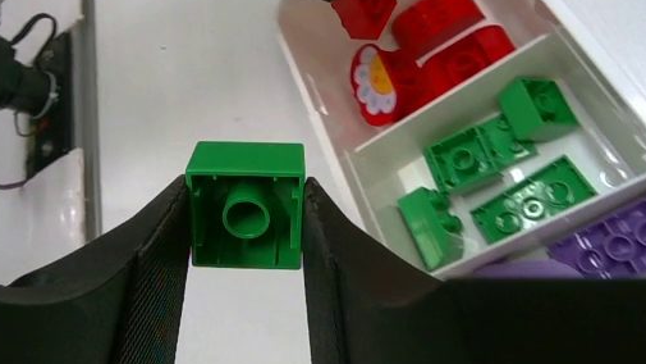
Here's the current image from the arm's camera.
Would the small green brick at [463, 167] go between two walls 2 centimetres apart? no
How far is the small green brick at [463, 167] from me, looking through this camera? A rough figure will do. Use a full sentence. From where the picture was taken, the small green brick at [463, 167] is about 31 centimetres away.
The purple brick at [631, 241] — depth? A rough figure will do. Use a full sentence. The purple brick at [631, 241] sits 25 centimetres from the camera.
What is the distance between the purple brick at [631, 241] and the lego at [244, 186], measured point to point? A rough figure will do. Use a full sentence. The distance from the purple brick at [631, 241] to the lego at [244, 186] is 22 centimetres.
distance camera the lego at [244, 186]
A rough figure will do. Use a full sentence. Along the camera's viewing axis, the lego at [244, 186] is 14 centimetres out.
